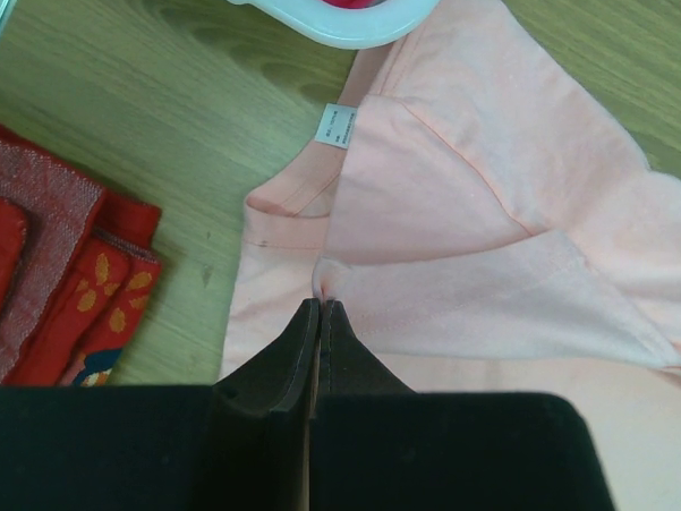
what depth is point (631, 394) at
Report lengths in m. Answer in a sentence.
Relative to the camera, point (631, 394) sits at a depth of 0.295 metres.
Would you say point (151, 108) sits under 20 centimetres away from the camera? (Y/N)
N
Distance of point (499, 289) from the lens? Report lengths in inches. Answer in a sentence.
In camera coordinates, point (499, 289) has a depth of 10.2 inches.
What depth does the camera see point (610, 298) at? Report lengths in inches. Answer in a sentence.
From the viewpoint of this photo, point (610, 298) is 10.4 inches away.
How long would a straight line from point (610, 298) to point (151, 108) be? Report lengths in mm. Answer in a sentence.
The estimated distance from point (151, 108) to point (610, 298) is 300 millimetres.
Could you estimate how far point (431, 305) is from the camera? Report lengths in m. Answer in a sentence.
The camera is separated from point (431, 305) by 0.259 metres.
